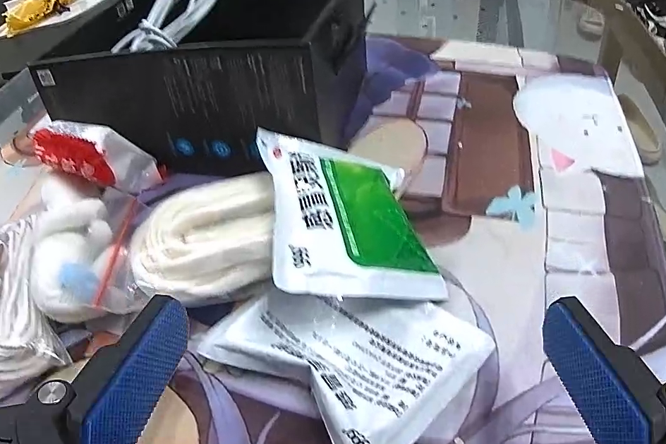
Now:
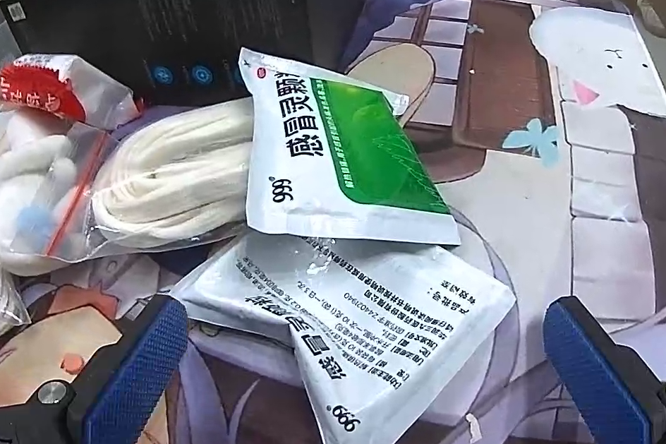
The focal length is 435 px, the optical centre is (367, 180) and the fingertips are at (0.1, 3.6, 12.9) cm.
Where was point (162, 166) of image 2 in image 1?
[193, 233]
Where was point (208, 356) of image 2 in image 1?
[235, 393]
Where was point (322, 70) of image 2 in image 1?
[328, 149]
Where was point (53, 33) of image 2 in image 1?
[79, 100]
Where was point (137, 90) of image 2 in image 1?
[160, 158]
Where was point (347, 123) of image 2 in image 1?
[352, 198]
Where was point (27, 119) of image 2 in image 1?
[61, 182]
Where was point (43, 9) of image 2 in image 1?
[73, 79]
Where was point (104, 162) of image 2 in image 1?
[137, 225]
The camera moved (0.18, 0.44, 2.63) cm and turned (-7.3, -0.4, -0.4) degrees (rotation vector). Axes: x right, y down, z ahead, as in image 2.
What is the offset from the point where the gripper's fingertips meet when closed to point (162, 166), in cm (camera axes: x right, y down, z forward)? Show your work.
Same point in image 1: (193, 233)
Lens distortion: too large to triangulate
Depth ≈ 13.5 cm
Right of the camera ≈ -6.9 cm
Down from the camera ≈ -0.5 cm
Offset = (right, down, depth) − fingertips = (-6.9, -0.5, 13.5) − (0.1, 3.6, 12.9) = (-7.0, -4.1, 0.6) cm
Would closing now pinch that exact spot? no
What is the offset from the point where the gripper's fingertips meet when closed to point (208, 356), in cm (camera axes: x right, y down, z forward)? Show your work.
Same point in image 1: (235, 393)
Lens distortion: large, but it mostly cancels out here
Without the rotation = (235, 393) rotated by (7.3, 0.4, 0.4) degrees = (244, 327)
Disparity in x = 244 − 208 = 36 px
Pixels from centre = 244 − 367 = -123 px
Depth = (focal length × move right − pixels from centre × move ahead) ÷ disparity = (435 × 0.18 − (-123) × 2.63) ÷ 36 = (78.3 − (-323.49)) ÷ 36 = 401.79 ÷ 36 = 11.2 cm
Right of the camera ≈ -4.5 cm
Down from the camera ≈ 5.0 cm
Offset = (right, down, depth) − fingertips = (-4.5, 5.0, 11.2) − (0.1, 3.6, 12.9) = (-4.6, 1.4, -1.7) cm
Would closing now pinch that exact spot? maybe
